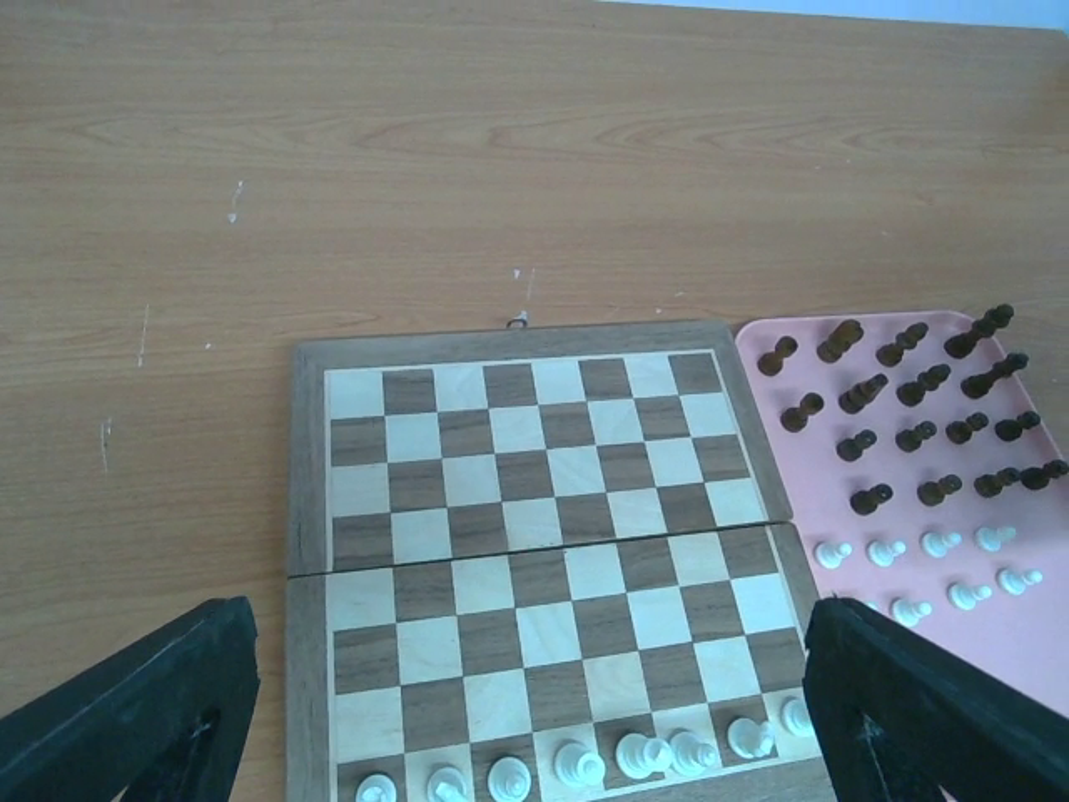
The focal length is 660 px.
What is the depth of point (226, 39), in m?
0.55
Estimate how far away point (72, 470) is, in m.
0.36
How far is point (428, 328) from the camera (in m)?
0.44
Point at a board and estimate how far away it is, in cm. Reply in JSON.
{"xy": [473, 660], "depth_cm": 32.6}
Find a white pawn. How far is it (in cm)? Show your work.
Position in the image: (695, 756)
Edges: (673, 753), (715, 753)
Size in pixels = 715 − 673 = 42 px
True size ≈ 2.0 cm
Distance = focal length × true size / size in pixels = 660 × 2.0 / 42 = 31.4 cm
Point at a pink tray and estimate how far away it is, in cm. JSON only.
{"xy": [1011, 635], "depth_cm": 39.7}
